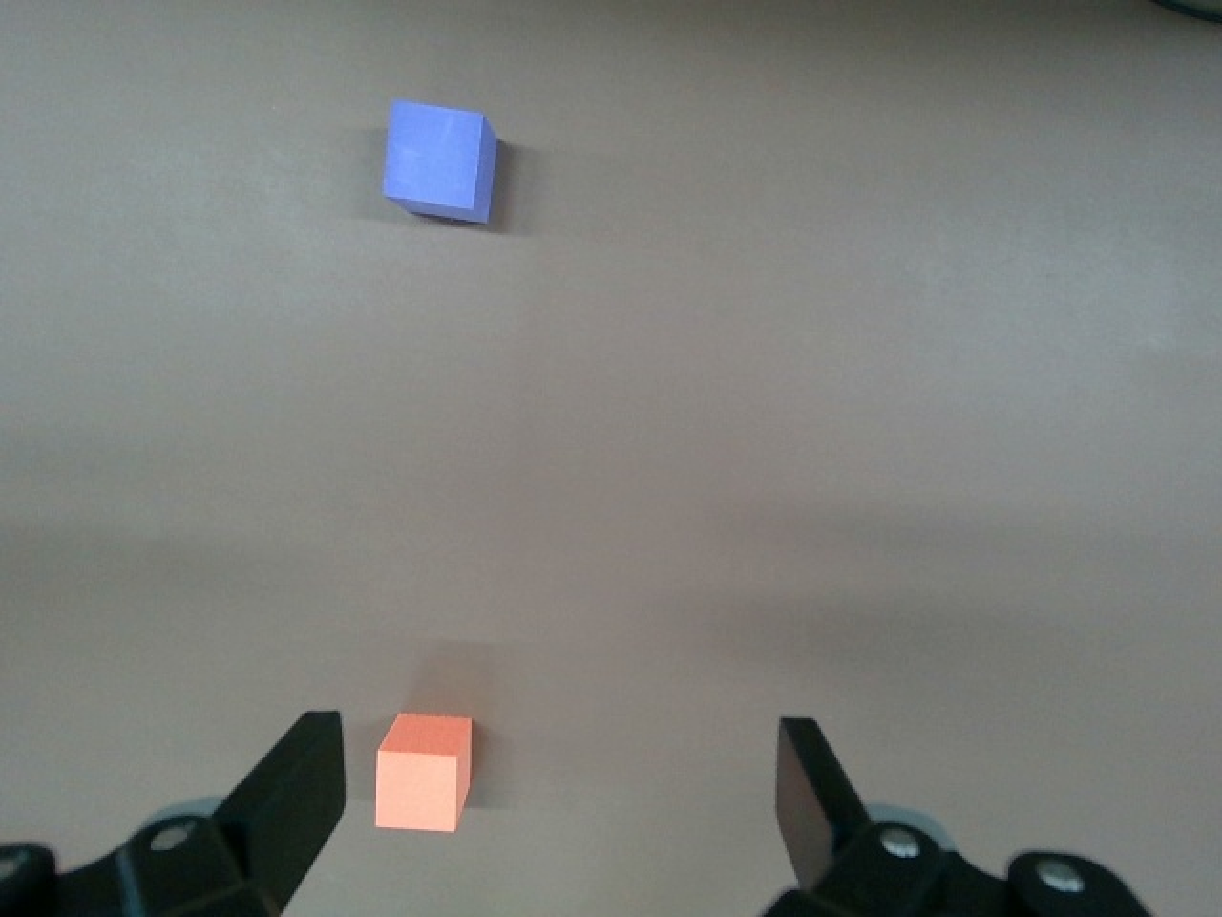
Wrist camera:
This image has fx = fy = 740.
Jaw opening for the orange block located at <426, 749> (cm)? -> Approximately 6.8 cm.
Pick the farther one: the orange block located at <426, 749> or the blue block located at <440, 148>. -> The orange block.
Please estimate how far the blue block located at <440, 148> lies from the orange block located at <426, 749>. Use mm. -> Approximately 427 mm.
